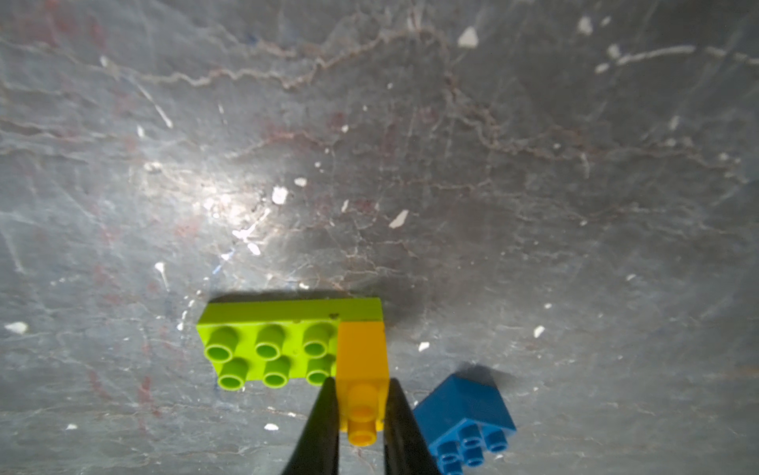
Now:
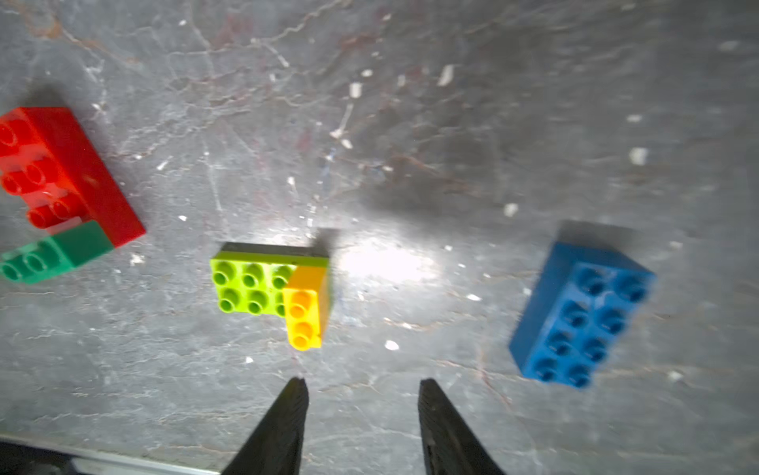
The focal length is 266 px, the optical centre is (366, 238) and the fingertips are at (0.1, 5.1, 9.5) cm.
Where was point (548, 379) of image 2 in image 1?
out of view
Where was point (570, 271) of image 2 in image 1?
[457, 422]
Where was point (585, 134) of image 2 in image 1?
[507, 306]
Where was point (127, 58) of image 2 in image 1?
out of view
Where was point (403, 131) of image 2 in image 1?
[332, 256]
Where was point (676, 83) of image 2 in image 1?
[586, 290]
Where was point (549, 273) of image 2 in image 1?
[438, 396]
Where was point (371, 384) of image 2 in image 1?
[240, 452]
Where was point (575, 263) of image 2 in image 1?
[464, 418]
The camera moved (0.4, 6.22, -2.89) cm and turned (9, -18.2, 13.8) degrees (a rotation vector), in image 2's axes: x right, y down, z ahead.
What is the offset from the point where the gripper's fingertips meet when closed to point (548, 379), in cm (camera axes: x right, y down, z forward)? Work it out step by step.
Same point in image 1: out of view, so can't triangulate
Depth by eye ≈ 13.1 cm
Right of the camera ≈ 9.0 cm
Down from the camera ≈ 6.5 cm
Offset = (right, down, depth) - fingertips = (9.0, 6.5, 13.1) - (0.1, 5.1, 9.5) = (8.9, 1.4, 3.6) cm
Is that point where the fingertips would close? no
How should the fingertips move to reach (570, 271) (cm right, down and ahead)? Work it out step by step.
Same point in image 1: (457, 422)
Lens distortion: small
With the camera's turn undone = (457, 422) rotated by (-9, 18.2, -13.8) degrees = (662, 497)
Parallax in y = 497 - 271 = 226 px
Pixels from centre = 497 - 238 = 259 px
Depth = (focal length · move down - pixels from centre · move ahead) / parallax = (266 · 6.22 - 259 · (-2.89)) / 226 = (1654.52 - (-748.51)) / 226 = 2403.03 / 226 = 10.6 cm
Right of the camera = (x - centre x) · depth / focal length = (570 - 366) · 10.6 / 266 = 8.1 cm
Down from the camera = (y - centre y) · depth / focal length = (271 - 238) · 10.6 / 266 = 1.3 cm
Offset = (right, down, depth) - fingertips = (8.1, 1.3, 10.6) - (0.1, 5.1, 9.5) = (8.0, -3.8, 1.1) cm
Is that point where the fingertips would close? no
